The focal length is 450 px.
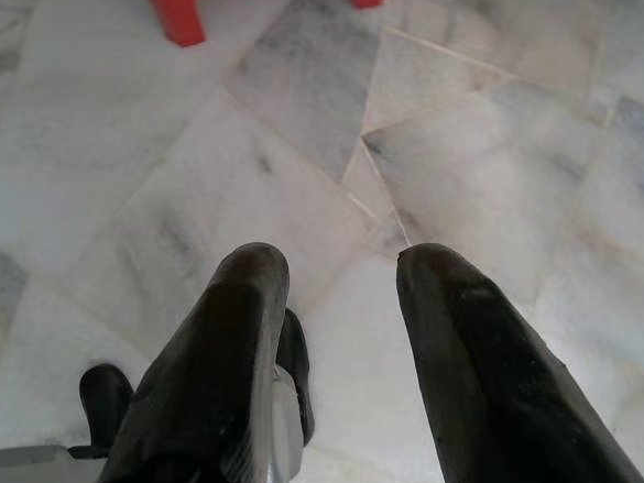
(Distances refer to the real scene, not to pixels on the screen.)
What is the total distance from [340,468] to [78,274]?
1.565 feet

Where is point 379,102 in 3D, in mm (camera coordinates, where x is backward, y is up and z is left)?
(-654, 207, -85)

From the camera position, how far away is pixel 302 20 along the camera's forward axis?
0.66m

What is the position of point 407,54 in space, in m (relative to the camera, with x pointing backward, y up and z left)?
(-0.655, 0.282, -0.129)

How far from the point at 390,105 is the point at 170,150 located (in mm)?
337

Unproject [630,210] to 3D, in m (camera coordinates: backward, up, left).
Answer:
(-0.637, 0.045, -0.448)

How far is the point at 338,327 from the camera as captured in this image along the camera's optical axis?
646 mm

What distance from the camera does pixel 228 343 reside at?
0.210 ft

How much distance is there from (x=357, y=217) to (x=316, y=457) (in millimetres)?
350

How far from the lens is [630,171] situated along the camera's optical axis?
2.095 feet

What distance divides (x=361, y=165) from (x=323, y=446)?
410mm

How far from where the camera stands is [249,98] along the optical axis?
0.66m

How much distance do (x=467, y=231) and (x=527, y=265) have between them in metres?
0.10

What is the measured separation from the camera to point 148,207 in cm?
66.3

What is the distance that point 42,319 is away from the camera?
66.3cm

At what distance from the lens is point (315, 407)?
2.118 feet

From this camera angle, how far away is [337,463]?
64.4 centimetres

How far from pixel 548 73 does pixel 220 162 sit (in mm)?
507
